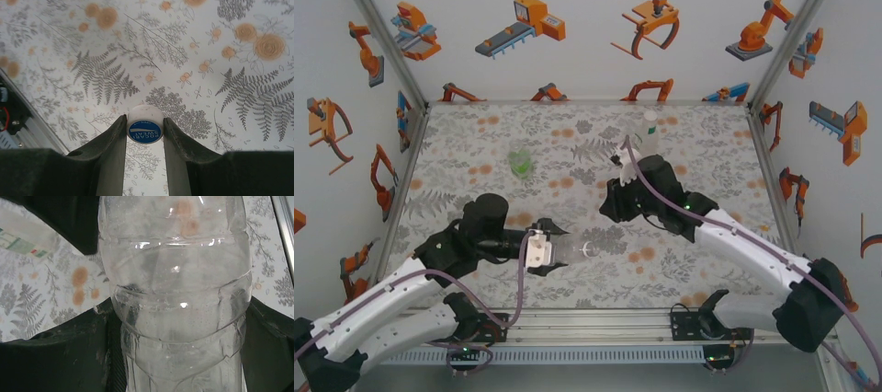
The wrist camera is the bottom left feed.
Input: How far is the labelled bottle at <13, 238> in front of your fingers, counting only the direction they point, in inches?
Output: 9.1 in ahead.
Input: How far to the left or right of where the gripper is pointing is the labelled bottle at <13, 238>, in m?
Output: About 0.318 m to the left.
